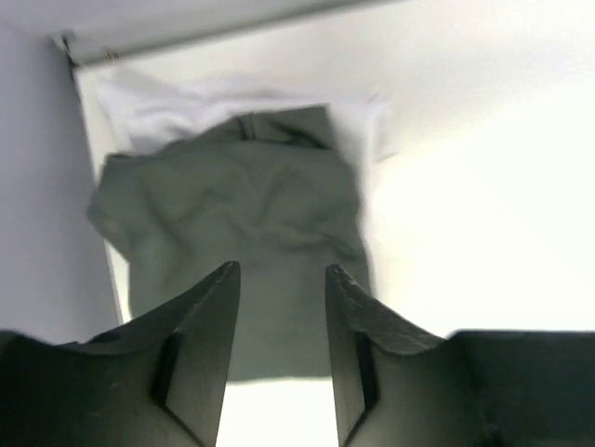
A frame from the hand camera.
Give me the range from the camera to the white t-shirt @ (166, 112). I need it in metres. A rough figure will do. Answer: 0.26
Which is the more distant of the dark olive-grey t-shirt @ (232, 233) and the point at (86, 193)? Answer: point at (86, 193)
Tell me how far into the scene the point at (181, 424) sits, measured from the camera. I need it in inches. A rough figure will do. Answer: 3
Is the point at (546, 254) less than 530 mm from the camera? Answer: Yes
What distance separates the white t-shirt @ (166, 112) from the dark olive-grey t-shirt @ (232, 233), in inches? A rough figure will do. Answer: 4
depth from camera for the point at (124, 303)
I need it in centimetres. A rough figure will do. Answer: 34
